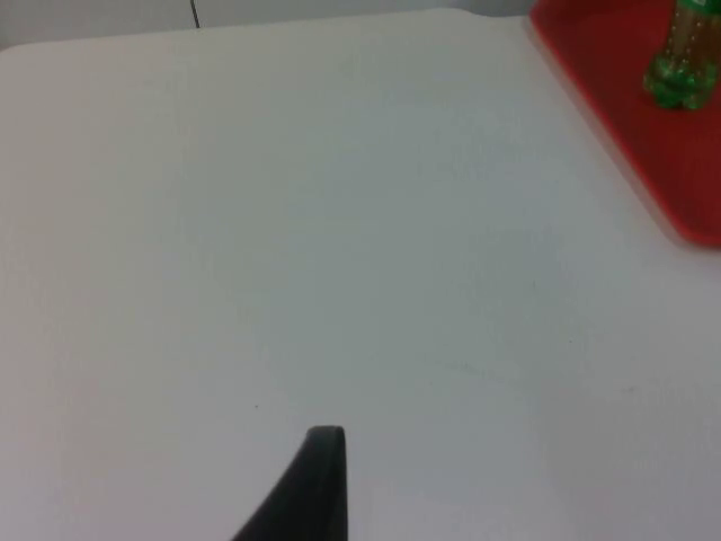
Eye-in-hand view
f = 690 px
Relative to the camera, the point at (576, 318) sits at a depth of 47.2 cm.
The scene depth at the point at (506, 507) is 38.9 cm.
From the lens, the point at (220, 320) is about 47.3 cm away.
From the point at (576, 318) to the point at (169, 41) it is 48.4 cm.
The point at (242, 405) and the point at (358, 61) sit about 38.1 cm from each other.
Of the point at (242, 405) and the point at (442, 51), the more remote from the camera is the point at (442, 51).
